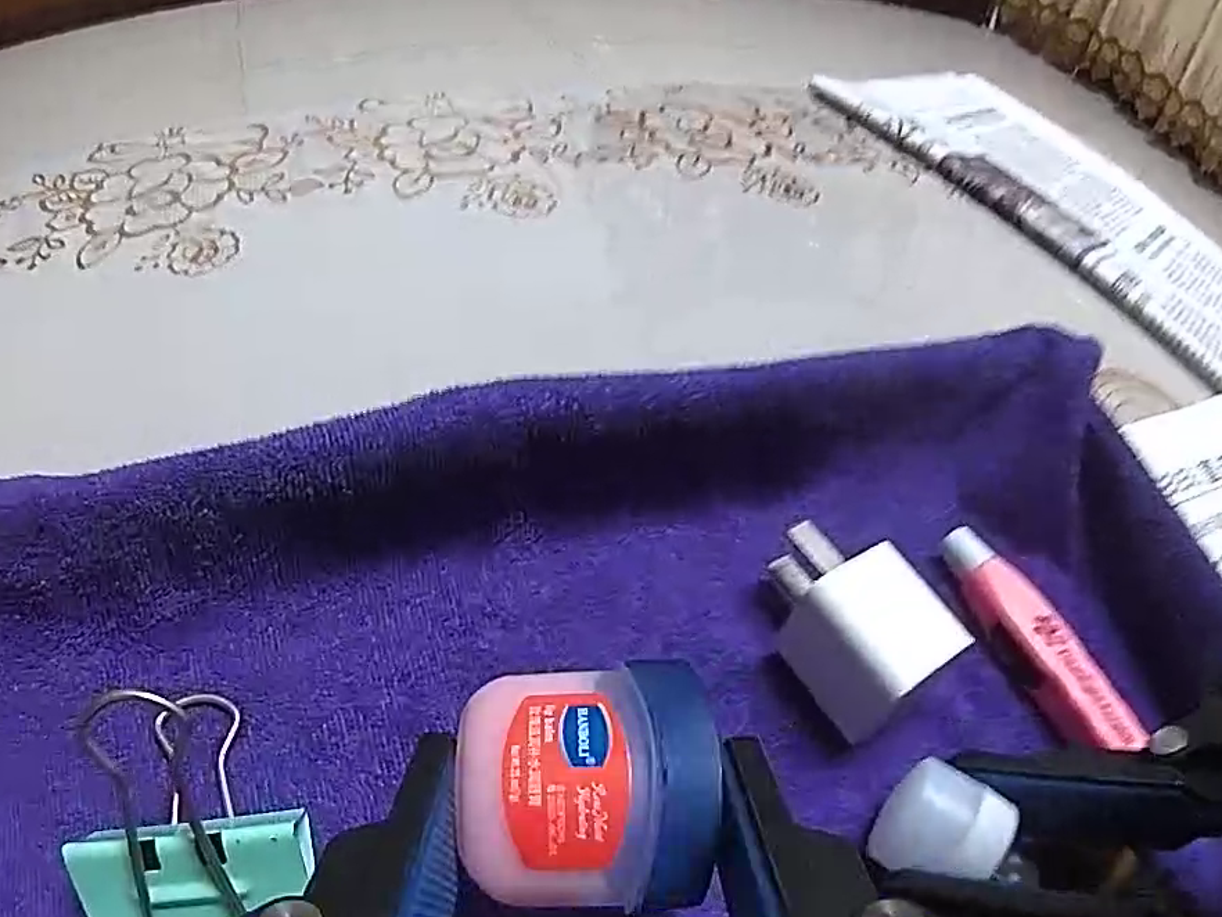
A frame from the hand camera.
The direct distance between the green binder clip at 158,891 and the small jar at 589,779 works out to 7.5 centimeters.
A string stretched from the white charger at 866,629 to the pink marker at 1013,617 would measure 5.3 centimeters.
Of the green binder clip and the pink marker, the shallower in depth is the green binder clip.
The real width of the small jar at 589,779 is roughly 3.3 centimeters.
